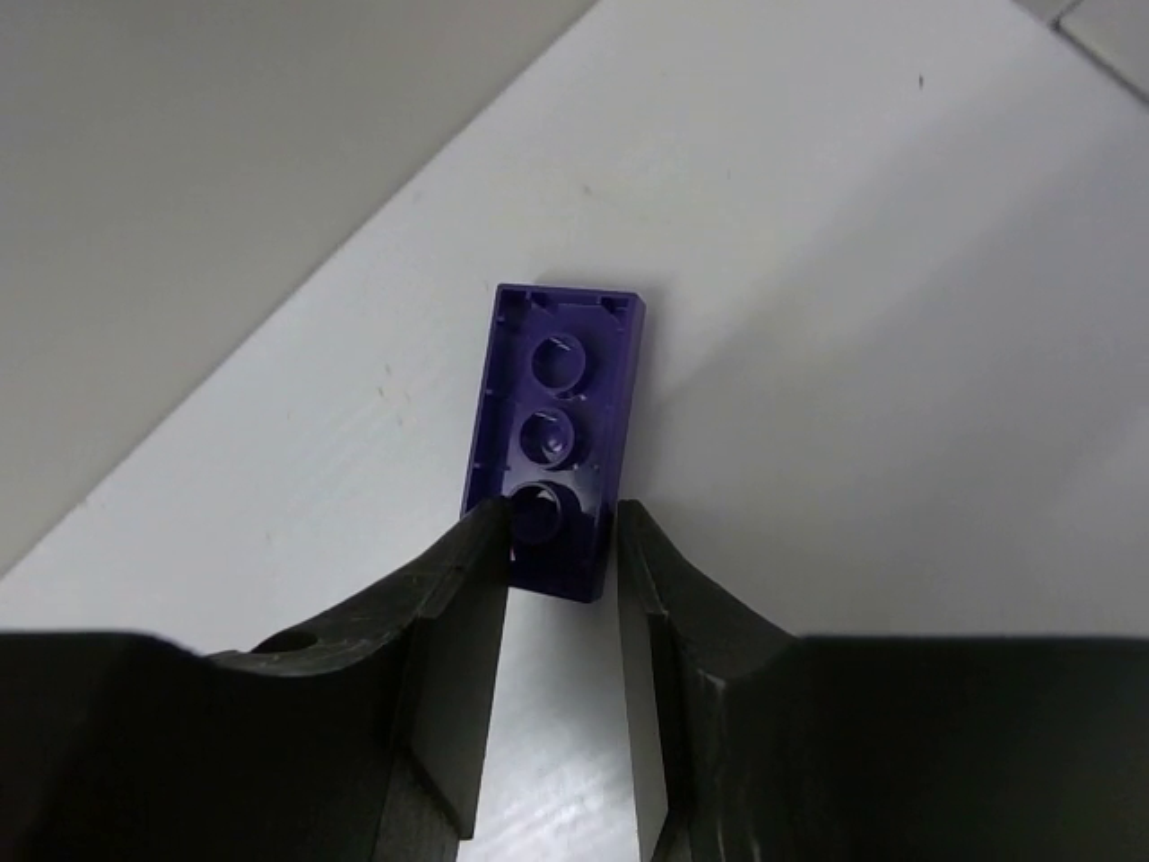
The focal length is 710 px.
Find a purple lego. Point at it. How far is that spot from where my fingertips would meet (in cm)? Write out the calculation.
Where the fingertips would meet: pixel (562, 516), depth ≈ 14.9 cm
Purple lego: pixel (553, 431), depth ≈ 14.9 cm
Forward = object depth − fingertip depth = 14.9 − 14.9 = 0.0 cm
Right of the fingertips ≈ -0.2 cm
Down from the fingertips ≈ -1.8 cm
Total distance = √(forward² + right² + down²) = √(0.0² + (-0.2)² + (-1.8)²) = 1.8 cm
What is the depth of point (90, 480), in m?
0.195
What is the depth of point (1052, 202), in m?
0.131
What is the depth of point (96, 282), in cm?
15.4
